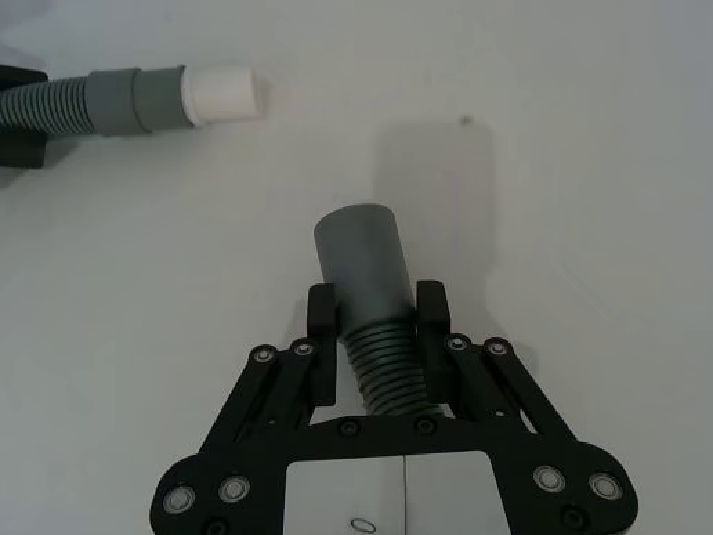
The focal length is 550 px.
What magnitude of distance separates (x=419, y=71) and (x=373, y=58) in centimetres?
1.8

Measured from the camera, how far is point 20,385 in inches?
7.00

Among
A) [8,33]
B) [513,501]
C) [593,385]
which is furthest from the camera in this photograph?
[8,33]

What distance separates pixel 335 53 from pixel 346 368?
0.382 ft

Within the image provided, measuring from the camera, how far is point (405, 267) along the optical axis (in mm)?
171

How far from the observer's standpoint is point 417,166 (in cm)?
18.2

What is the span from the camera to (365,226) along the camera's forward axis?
169mm

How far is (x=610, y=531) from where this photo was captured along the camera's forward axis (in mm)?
97

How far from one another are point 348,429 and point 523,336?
0.220 feet

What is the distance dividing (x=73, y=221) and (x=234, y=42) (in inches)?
3.62

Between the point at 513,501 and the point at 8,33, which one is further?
the point at 8,33

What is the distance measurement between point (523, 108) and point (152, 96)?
0.425 ft

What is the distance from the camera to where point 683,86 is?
0.178m

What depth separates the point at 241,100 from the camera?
193mm

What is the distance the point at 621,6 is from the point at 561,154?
6.6 cm

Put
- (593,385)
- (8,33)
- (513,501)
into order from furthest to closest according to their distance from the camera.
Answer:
(8,33)
(593,385)
(513,501)

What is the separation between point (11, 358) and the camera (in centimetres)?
18.1

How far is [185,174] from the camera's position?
7.65 inches

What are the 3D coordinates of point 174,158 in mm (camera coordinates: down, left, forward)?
(-40, 67, 198)

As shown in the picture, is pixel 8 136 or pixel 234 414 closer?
pixel 234 414

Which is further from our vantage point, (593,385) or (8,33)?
(8,33)

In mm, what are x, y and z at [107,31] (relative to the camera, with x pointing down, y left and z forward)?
(-100, 105, 223)

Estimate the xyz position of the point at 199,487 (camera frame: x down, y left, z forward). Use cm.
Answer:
(4.2, 3.0, 10.6)
